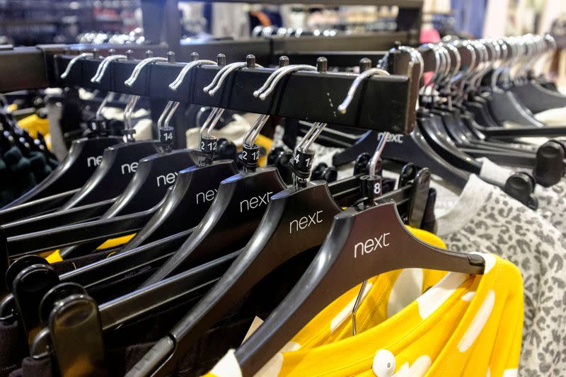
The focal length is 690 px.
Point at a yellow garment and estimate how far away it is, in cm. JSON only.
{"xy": [414, 332], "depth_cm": 62.5}
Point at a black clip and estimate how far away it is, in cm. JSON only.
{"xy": [32, 295], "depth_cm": 52.8}
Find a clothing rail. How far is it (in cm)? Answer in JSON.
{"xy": [246, 80], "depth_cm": 61.2}
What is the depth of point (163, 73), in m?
0.68
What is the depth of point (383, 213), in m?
0.59
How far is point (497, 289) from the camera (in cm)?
66.5
